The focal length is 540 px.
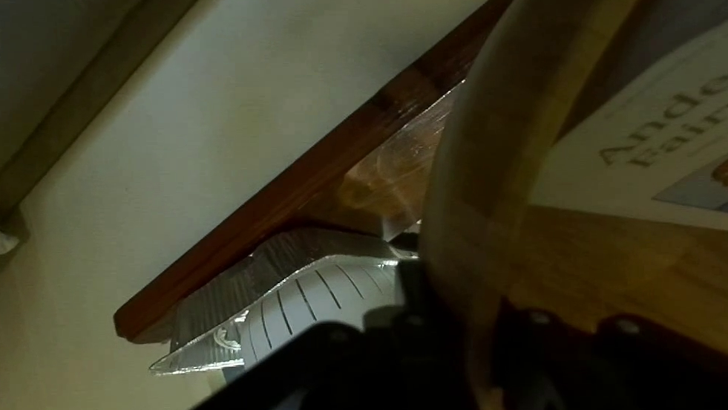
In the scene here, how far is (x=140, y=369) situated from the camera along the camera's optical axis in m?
0.726

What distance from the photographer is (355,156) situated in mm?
510

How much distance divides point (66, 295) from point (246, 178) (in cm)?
39.2

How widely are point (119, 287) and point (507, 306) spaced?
2.449 ft

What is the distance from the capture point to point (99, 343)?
0.774 m

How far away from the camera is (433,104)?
0.484 metres

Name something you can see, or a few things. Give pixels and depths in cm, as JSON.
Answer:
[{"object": "foil pan", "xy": [260, 275], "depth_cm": 53.4}, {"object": "white ribbed container", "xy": [312, 302], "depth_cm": 52.4}]

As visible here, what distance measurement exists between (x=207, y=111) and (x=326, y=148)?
0.272m

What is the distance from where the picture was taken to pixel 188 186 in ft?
2.356

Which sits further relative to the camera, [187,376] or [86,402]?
[86,402]

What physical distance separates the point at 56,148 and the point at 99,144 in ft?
0.219

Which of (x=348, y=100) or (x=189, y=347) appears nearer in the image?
(x=189, y=347)

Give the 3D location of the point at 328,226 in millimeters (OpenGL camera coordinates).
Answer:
(-38, -24, -580)

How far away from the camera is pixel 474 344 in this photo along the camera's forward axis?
0.138 meters

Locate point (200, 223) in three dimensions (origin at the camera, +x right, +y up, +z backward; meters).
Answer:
(-0.212, -0.024, -0.699)

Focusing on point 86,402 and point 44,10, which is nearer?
point 44,10

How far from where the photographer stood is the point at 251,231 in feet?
1.804

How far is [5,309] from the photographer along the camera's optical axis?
906 millimetres
